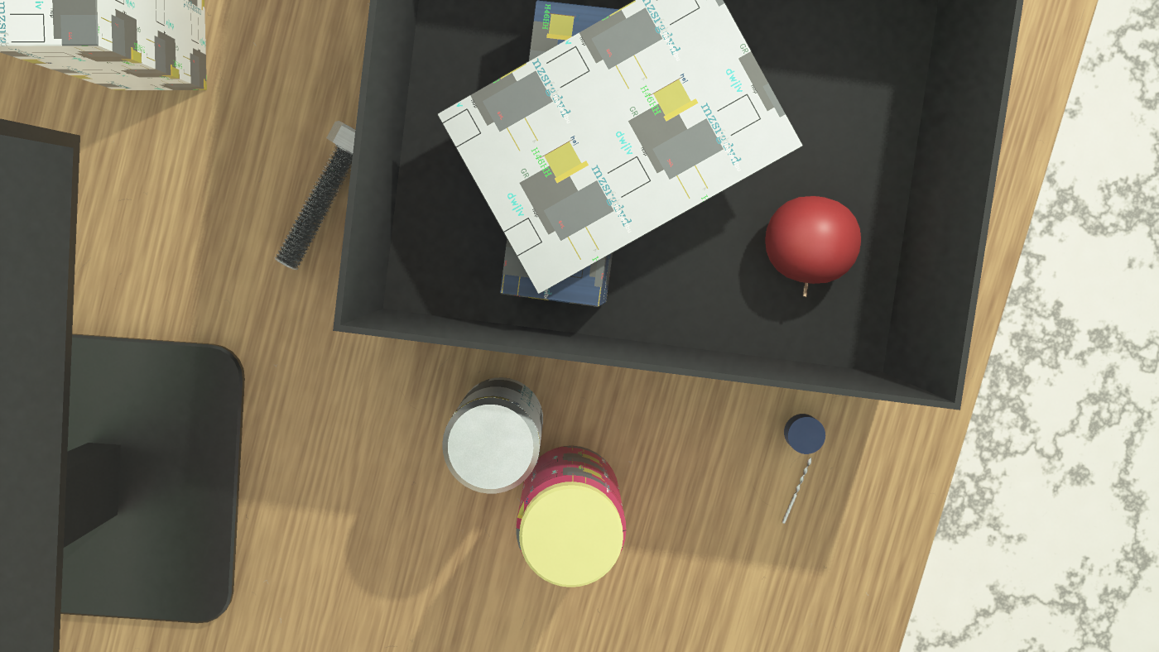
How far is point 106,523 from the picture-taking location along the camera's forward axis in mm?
892

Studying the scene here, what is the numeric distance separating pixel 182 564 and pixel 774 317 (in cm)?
49.9

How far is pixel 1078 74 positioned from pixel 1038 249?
25.9cm

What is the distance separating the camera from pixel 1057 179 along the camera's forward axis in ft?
5.511

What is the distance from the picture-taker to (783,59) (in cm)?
87.7

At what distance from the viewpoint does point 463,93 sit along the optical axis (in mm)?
877

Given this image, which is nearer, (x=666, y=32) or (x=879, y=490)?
(x=666, y=32)

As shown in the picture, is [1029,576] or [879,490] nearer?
[879,490]

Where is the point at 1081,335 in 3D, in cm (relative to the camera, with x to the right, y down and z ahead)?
(74.1, 1.4, 169.8)

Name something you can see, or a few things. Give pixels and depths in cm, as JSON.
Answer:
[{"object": "bolt", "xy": [319, 198], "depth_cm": 86.3}, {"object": "can", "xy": [494, 436], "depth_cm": 77.7}]

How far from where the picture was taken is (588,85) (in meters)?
0.783

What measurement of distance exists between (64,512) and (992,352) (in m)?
1.334

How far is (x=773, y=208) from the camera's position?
88.6 cm

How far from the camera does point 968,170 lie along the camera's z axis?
76.0 centimetres

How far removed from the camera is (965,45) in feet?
2.616

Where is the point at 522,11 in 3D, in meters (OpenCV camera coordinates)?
(-0.043, -0.238, 0.872)

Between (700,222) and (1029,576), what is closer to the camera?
(700,222)

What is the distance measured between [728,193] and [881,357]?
0.175 metres
